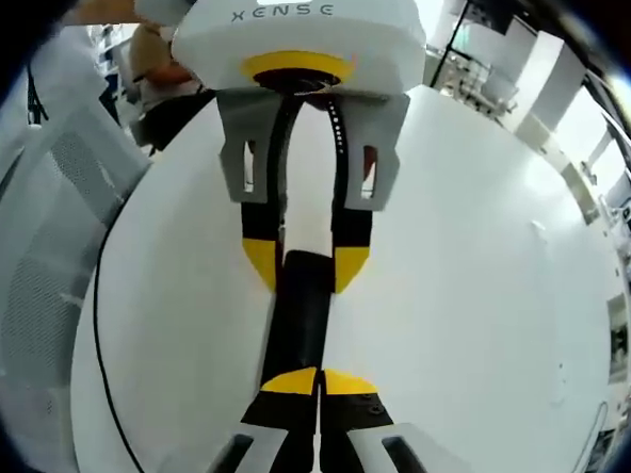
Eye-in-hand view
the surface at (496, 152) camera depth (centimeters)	33.9
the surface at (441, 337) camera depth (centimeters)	15.2
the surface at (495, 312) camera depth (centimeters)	16.5
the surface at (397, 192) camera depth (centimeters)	22.6
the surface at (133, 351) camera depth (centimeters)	12.2
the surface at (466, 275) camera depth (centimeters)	18.3
